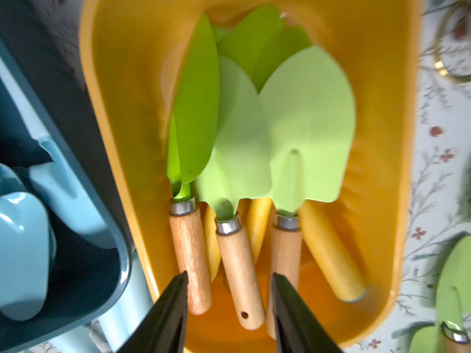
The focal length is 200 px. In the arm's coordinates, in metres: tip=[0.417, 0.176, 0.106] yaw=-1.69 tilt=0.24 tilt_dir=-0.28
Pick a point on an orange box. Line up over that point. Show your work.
Orange box: at (365, 219)
Going straight down, the gripper lands at: (231, 239)
Error right in the image ≈ 0.100 m
Error up in the image ≈ 0.009 m
Image right, in the arm's axes = (cos(yaw), sin(yaw)) = (cos(-1.69), sin(-1.69)) = (-0.119, -0.993)
Image up, in the arm's axes = (-sin(yaw), cos(yaw)) = (0.993, -0.119)
Move = error right · image right + error up · image up = 0.100 · (-0.119, -0.993) + 0.009 · (0.993, -0.119) = (-0.003, -0.100) m
Target = tip + move = (0.417, 0.176) + (-0.003, -0.100) = (0.414, 0.076) m
Length of the move = √((-0.003)² + (-0.100)²) = 0.100 m
Lined up before the move (within 0.02 m)? 0.100 ≥ 0.02, so no
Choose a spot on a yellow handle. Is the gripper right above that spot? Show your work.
Yellow handle: at (337, 266)
Going straight down, the gripper lands at: (231, 239)
Error right in the image ≈ 0.081 m
Error up in the image ≈ -0.024 m
Image right, in the arm's axes = (cos(yaw), sin(yaw)) = (cos(-1.69), sin(-1.69)) = (-0.119, -0.993)
Image up, in the arm's axes = (-sin(yaw), cos(yaw)) = (0.993, -0.119)
Move = error right · image right + error up · image up = 0.081 · (-0.119, -0.993) + (-0.024) · (0.993, -0.119) = (-0.033, -0.078) m
Target = tip + move = (0.417, 0.176) + (-0.033, -0.078) = (0.384, 0.098) m
Length of the move = √((-0.033)² + (-0.078)²) = 0.085 m
Lined up (within 0.02 m)? 0.085 ≥ 0.02, so no
